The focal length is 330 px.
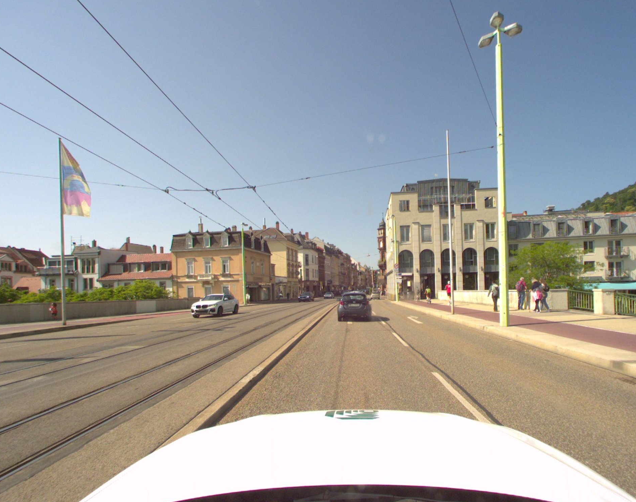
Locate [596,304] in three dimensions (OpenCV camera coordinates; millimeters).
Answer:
(12347, 2308, 13258)

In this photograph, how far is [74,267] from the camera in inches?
2153

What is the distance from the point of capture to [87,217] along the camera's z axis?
782 inches

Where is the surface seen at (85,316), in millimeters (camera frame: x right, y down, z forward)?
(-16662, 4763, 24931)

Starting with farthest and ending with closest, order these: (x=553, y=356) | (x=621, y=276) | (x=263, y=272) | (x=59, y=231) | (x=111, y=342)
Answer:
(x=263, y=272) → (x=621, y=276) → (x=59, y=231) → (x=111, y=342) → (x=553, y=356)

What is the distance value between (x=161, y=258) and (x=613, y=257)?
64835 millimetres

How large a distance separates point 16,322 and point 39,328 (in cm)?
510

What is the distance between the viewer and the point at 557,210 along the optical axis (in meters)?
56.5

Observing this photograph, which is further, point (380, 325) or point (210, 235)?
point (210, 235)

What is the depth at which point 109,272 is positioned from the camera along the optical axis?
178 ft

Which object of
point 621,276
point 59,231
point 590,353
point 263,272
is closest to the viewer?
point 590,353

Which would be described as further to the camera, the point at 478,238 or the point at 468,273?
the point at 468,273

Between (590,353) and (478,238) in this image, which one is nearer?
(590,353)

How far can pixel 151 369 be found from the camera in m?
6.67

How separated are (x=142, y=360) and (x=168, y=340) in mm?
3674

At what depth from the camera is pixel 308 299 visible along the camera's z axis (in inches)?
2016

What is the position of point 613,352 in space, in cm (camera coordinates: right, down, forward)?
(594, 200, 588)

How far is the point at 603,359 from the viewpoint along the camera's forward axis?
5.67m

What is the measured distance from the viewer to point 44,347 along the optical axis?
36.4 ft

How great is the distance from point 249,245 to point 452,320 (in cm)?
4034

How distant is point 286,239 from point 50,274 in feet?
123

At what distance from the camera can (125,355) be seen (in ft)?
27.3

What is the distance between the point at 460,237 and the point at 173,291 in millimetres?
41814
